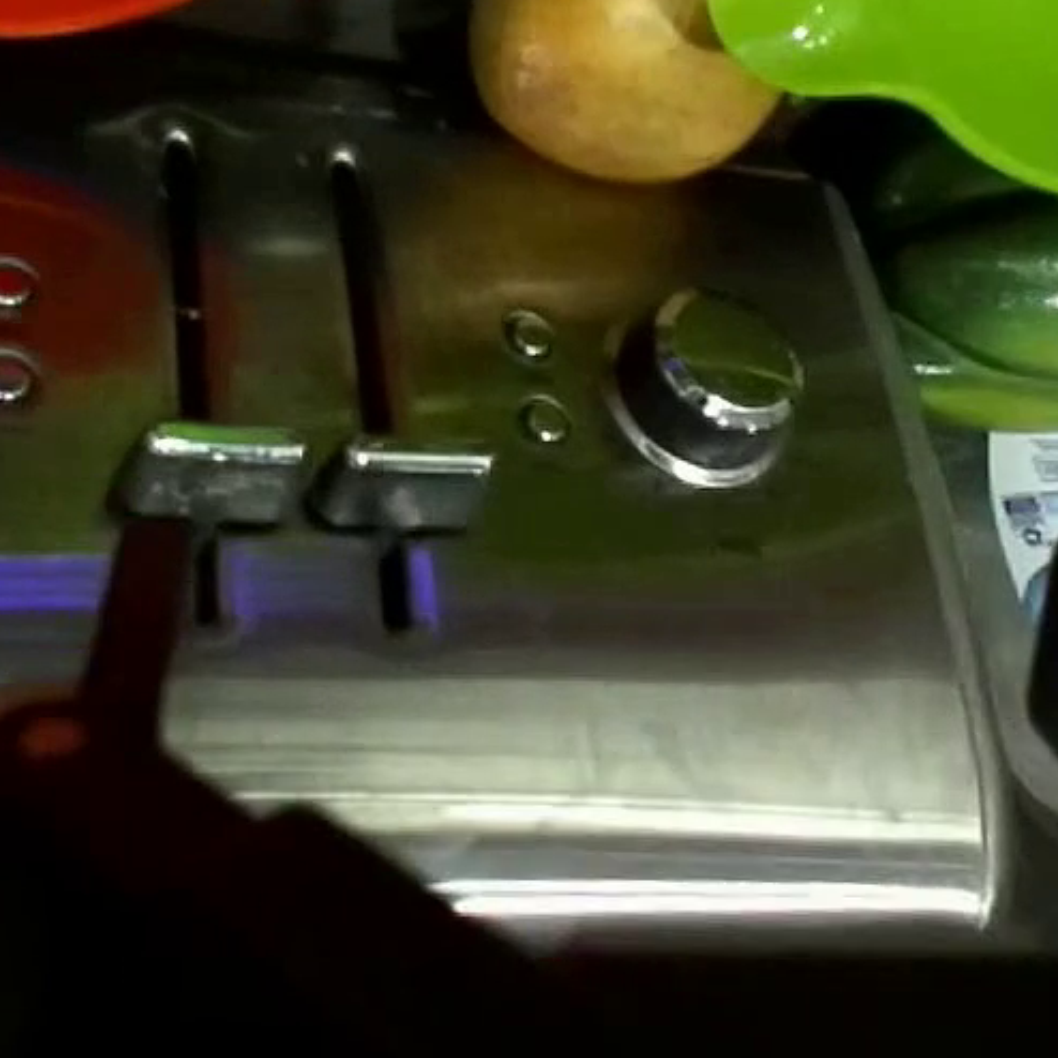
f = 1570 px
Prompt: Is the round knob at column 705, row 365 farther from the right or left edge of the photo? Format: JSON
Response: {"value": "left"}

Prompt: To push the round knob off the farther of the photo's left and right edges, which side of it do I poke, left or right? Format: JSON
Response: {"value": "right"}

